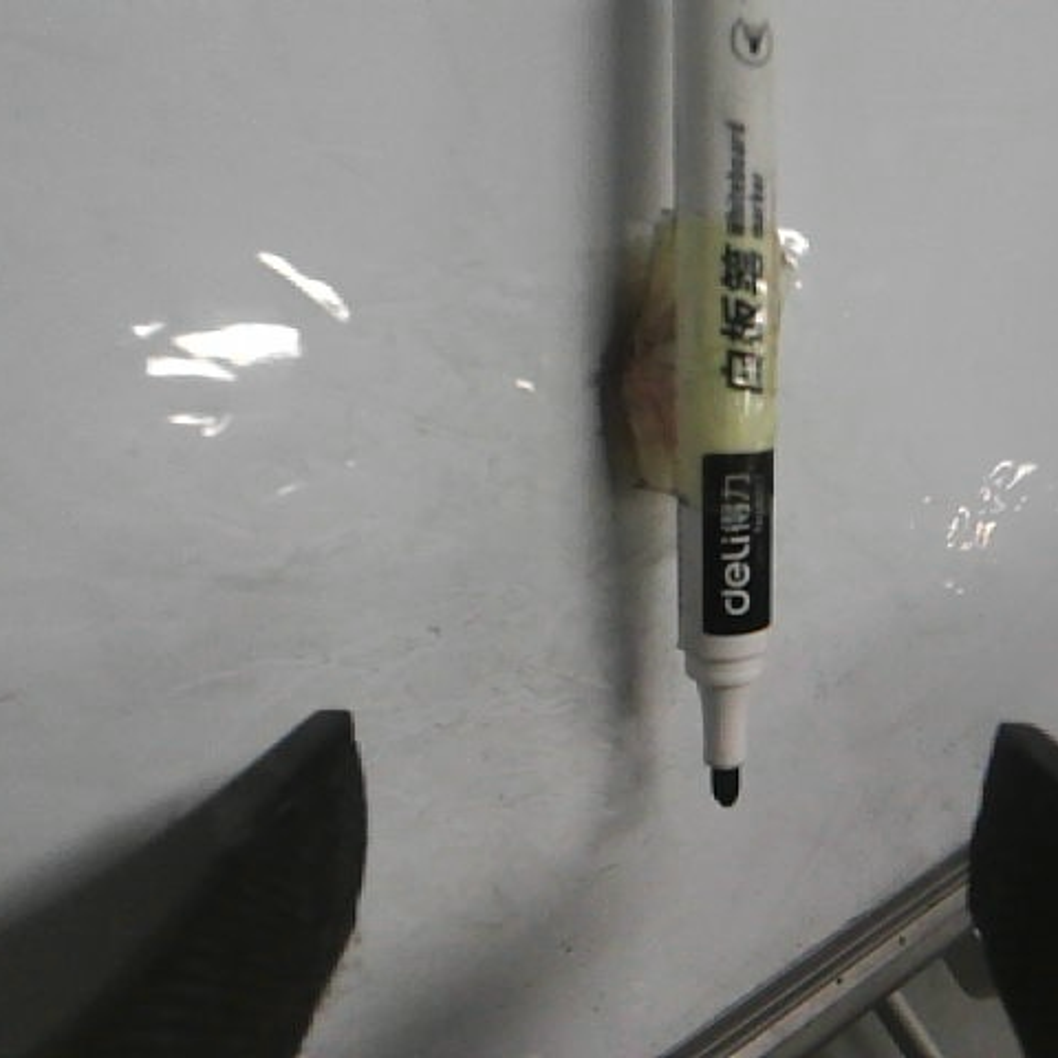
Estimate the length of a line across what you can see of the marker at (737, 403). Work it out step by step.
Real size ≈ 1.4 cm
Edges: (677, 403), (774, 403)
Size in pixels = 774 - 677 = 97 px
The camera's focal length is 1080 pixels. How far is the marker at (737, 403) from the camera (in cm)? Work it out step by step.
Distance from the camera = focal length * real size / size in pixels = 1080 * 1.4 / 97 = 15.6 cm
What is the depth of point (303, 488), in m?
0.143
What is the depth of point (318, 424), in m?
0.143
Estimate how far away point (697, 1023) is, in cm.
20.1
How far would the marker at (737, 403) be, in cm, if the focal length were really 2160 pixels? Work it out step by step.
Distance from the camera = focal length * real size / size in pixels = 2160 * 1.4 / 97 = 31.2 cm
